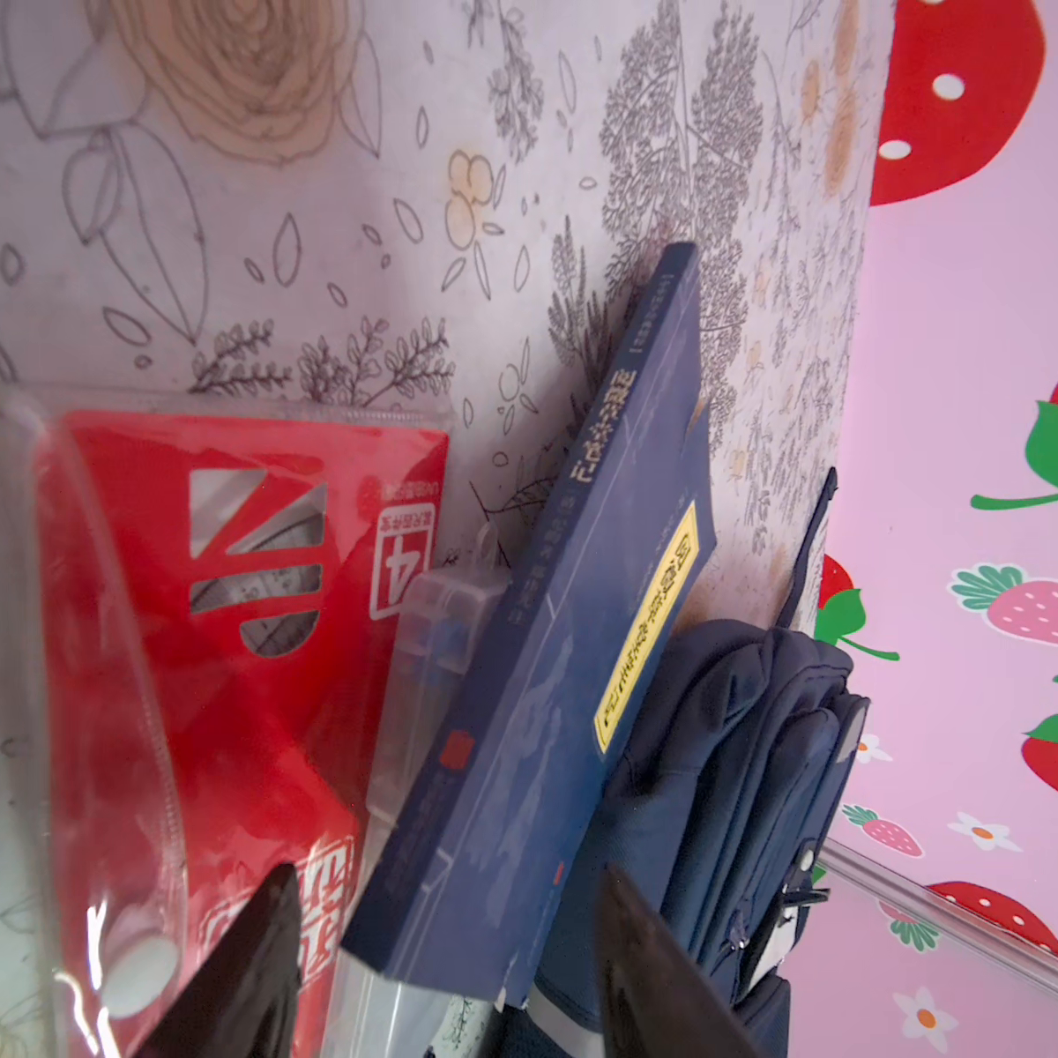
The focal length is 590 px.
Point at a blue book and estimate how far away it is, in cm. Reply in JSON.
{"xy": [454, 912], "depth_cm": 11.2}
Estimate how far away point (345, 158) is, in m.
0.10
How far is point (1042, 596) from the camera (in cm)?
46.2
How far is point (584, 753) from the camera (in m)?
0.17
